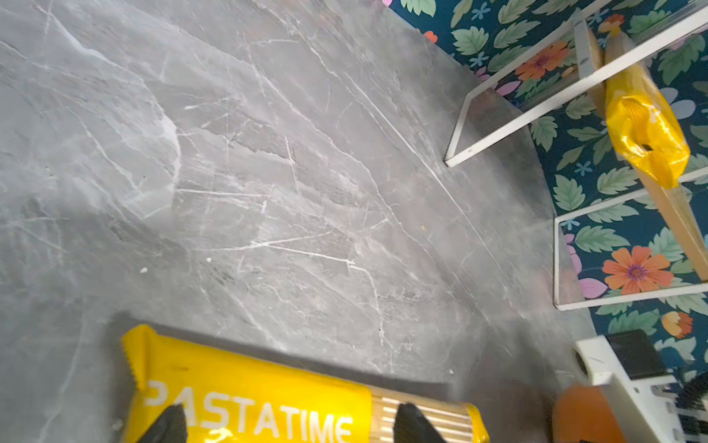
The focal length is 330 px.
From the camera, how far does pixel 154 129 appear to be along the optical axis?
0.201 m

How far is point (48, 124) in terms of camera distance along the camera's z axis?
158 mm

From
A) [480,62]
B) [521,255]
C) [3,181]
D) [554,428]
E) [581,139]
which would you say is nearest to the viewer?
[3,181]

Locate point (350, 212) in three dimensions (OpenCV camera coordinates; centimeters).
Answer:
(-0.7, -0.7, 30.9)

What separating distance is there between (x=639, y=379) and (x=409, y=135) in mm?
293

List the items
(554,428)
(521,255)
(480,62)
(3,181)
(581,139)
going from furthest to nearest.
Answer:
(581,139) > (480,62) > (521,255) > (554,428) > (3,181)

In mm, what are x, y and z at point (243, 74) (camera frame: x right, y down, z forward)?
(-96, -117, 273)

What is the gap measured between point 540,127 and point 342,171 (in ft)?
2.263

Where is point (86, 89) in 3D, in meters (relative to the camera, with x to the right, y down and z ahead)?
(-0.164, -0.076, 0.178)

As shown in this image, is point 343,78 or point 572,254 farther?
point 572,254

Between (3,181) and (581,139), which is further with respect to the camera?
(581,139)

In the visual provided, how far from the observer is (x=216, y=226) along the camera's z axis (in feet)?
0.690

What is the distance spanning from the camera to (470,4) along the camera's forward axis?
595mm

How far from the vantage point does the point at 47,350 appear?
5.07 inches

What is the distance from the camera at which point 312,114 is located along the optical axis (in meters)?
0.318

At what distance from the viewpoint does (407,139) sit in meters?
0.426

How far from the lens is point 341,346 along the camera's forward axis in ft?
0.826

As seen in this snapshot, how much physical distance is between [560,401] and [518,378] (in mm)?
44

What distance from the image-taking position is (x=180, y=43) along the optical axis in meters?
0.238

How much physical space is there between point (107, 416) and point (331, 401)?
121 millimetres

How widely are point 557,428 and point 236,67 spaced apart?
48.3 centimetres
